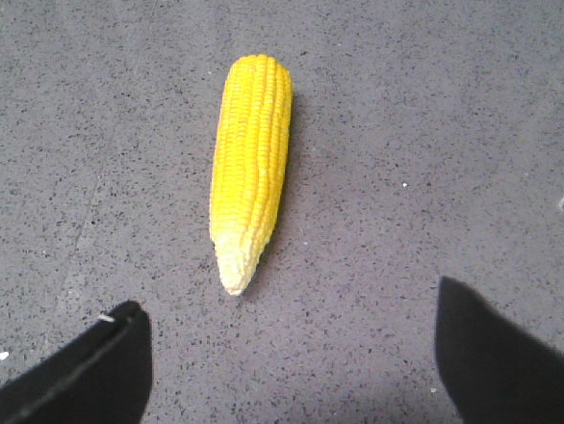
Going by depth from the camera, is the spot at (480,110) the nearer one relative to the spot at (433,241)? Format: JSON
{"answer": false}
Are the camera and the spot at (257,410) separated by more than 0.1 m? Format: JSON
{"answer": true}
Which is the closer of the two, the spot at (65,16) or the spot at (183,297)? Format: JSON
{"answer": "spot at (183,297)"}
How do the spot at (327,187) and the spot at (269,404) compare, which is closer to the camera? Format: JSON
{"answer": "spot at (269,404)"}
